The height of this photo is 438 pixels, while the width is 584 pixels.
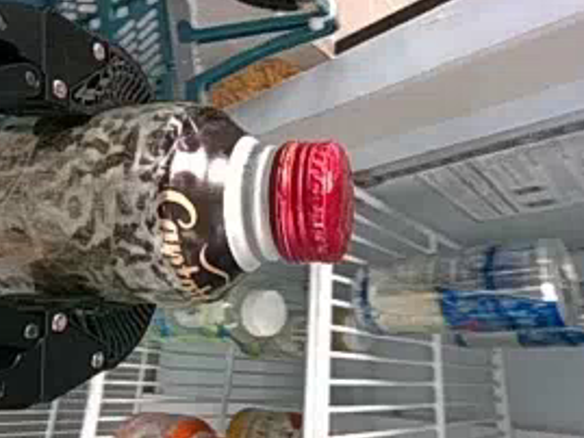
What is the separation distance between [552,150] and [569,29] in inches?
4.59

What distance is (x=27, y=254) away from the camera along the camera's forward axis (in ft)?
0.467

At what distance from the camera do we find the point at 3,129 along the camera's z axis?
0.509 ft

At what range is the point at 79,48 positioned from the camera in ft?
0.453

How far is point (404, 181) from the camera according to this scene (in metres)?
0.364

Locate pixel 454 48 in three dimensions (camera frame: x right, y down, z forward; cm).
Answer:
(8.4, -8.8, 23.6)

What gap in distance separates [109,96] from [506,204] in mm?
346

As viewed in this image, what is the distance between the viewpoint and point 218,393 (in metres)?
0.584

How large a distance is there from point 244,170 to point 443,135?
20.5cm

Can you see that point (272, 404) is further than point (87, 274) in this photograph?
Yes

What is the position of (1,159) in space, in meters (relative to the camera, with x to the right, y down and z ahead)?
(-0.090, -0.019, 0.148)

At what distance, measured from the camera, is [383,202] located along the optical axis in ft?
1.328

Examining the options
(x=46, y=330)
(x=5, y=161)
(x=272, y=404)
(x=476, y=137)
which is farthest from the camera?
(x=272, y=404)

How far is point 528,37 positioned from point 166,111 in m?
0.177

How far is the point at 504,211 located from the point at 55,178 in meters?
0.376

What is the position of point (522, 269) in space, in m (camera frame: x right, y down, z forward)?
(0.128, 0.028, 0.258)

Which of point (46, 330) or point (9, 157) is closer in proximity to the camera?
point (46, 330)

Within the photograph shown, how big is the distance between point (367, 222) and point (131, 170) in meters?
0.263

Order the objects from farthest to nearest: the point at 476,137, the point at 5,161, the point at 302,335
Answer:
the point at 302,335
the point at 476,137
the point at 5,161

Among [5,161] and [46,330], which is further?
[5,161]

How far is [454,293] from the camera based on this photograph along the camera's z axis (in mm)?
279

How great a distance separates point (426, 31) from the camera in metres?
0.248

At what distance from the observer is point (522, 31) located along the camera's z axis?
0.214m
